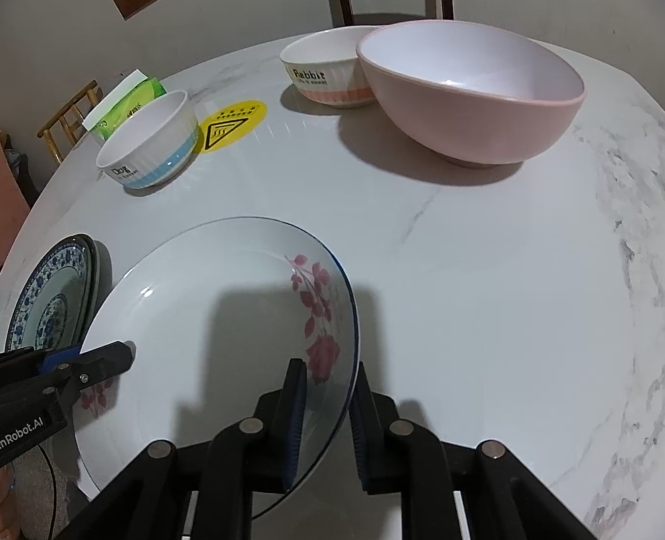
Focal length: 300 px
As far as I can tell, the spot at (323, 102) is 24.4 cm from the camera.
As far as I can tell, the round table seen at (502, 292) is 14.6 cm from the camera.
As far as I can tell, the spot at (542, 131) is 11.5 cm from the camera.
As far as I can tell, the spot at (560, 321) is 12.9 cm from the camera.
As far as I can tell, the spot at (270, 344) is 14.5 cm from the camera.
As far as I can tell, the spot at (255, 137) is 26.4 cm from the camera.
The round table seen at (502, 292) lies at a distance from the spot at (516, 217) of about 5.7 cm.
Of the spot at (516, 217) and the spot at (347, 436), the camera is farther from the spot at (516, 217).
